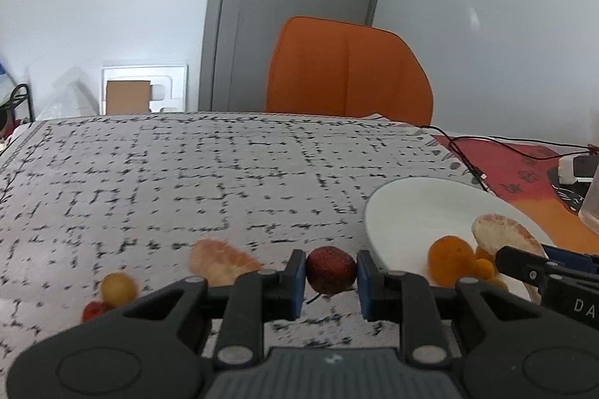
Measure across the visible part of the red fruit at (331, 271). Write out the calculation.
Actual span ≈ 2.1 cm
Opposite edges: (331, 246), (331, 294)
Apparent span = 294 − 246 = 48 px
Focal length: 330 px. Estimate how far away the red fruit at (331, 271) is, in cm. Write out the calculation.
Depth = focal length × actual span ÷ apparent span = 330 × 2.1 ÷ 48 = 14.4 cm
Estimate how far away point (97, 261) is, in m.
0.203
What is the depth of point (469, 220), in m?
0.336
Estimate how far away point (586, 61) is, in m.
0.655
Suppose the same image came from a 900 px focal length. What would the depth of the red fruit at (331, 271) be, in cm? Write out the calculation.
Depth = focal length × actual span ÷ apparent span = 900 × 2.1 ÷ 48 = 39.4 cm
